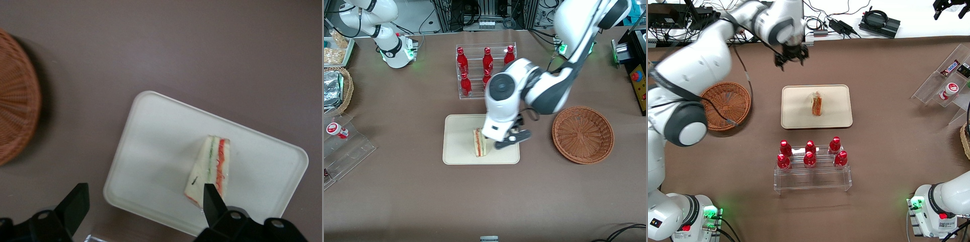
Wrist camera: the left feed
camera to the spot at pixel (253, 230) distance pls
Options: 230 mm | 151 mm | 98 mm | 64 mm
98 mm

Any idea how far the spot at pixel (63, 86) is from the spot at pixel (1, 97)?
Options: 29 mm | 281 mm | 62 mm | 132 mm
132 mm

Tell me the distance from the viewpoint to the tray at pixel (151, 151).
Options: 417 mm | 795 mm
417 mm

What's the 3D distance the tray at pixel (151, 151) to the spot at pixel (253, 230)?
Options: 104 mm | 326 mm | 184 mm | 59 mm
326 mm

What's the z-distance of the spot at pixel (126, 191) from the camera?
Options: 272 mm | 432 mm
432 mm

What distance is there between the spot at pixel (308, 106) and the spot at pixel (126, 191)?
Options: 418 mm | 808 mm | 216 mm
418 mm

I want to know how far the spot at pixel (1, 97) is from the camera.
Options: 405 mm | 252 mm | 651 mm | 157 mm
405 mm

